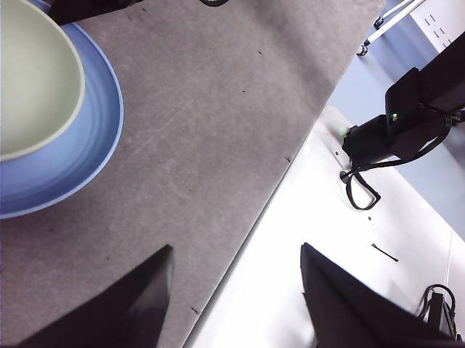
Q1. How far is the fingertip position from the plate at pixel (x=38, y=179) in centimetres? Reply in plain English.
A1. Straight-line range from the fingertips to the plate at pixel (x=38, y=179): 18.7 centimetres.

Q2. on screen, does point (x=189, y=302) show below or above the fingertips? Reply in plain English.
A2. In the photo, point (x=189, y=302) is below the fingertips.

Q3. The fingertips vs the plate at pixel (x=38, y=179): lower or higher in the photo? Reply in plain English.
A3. In the photo, the fingertips appear lower than the plate at pixel (x=38, y=179).

